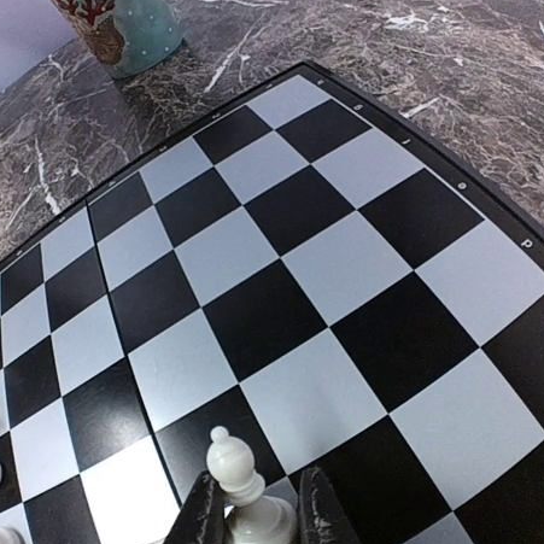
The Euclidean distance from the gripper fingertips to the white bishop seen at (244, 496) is 0.013 metres.
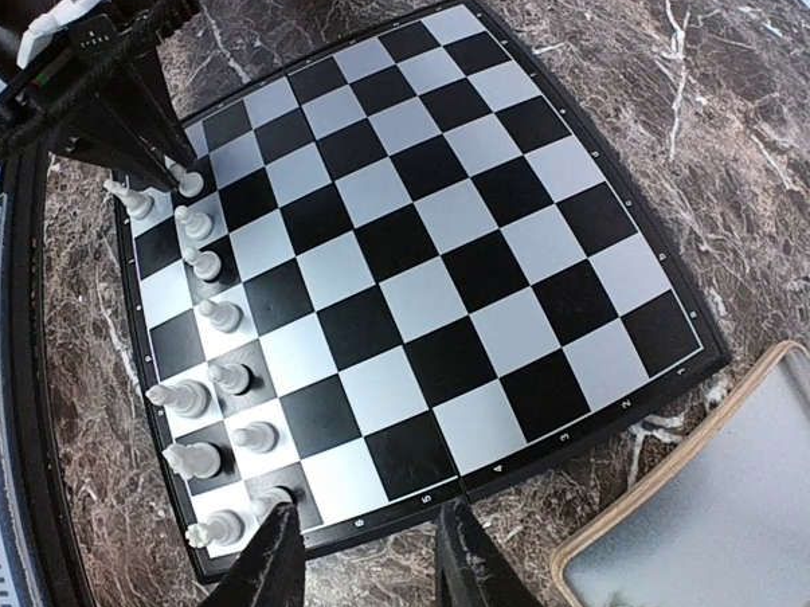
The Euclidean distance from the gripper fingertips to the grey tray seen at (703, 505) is 0.183 metres.
